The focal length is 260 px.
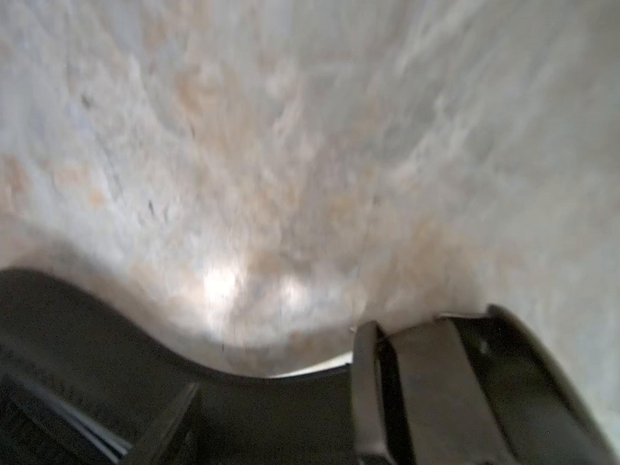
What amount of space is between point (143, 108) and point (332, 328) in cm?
9.2

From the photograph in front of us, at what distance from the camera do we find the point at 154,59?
71mm

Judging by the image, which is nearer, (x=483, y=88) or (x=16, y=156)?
(x=483, y=88)

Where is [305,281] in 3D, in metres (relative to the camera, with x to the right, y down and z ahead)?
(-0.002, 0.016, 0.090)

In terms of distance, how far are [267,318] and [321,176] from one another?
5.4 cm

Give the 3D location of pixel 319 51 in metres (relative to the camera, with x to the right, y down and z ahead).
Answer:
(0.002, -0.041, 0.066)

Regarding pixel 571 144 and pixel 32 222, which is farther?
pixel 32 222

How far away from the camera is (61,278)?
0.106 m

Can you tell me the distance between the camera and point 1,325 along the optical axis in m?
0.087

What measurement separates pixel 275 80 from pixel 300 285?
5.9cm

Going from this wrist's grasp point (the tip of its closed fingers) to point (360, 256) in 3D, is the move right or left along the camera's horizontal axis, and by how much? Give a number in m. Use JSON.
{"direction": "right", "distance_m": 0.026}

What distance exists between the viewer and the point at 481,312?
3.38 inches

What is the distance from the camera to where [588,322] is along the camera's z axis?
84 mm

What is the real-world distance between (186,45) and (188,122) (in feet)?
0.060

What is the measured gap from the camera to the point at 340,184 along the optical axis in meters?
0.078

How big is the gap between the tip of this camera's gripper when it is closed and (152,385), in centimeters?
5.3

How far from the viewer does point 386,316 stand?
0.090 m

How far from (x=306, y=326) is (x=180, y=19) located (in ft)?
0.313

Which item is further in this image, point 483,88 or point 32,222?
point 32,222

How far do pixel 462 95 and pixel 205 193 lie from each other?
74mm

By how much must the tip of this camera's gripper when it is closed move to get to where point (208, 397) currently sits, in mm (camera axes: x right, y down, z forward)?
(-30, 7, 5)

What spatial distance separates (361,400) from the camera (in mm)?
69

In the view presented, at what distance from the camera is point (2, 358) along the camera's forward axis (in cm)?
8.4

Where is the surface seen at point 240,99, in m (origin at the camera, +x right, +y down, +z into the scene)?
(-0.020, -0.034, 0.072)
